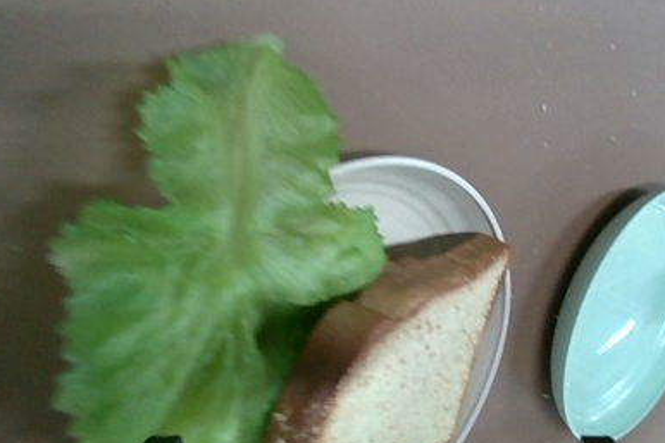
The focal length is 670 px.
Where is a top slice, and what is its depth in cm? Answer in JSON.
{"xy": [385, 399], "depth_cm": 24.4}
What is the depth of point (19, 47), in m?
0.20
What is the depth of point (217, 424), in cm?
21.2
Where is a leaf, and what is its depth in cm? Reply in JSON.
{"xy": [212, 276], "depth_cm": 20.7}
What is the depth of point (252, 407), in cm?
22.3
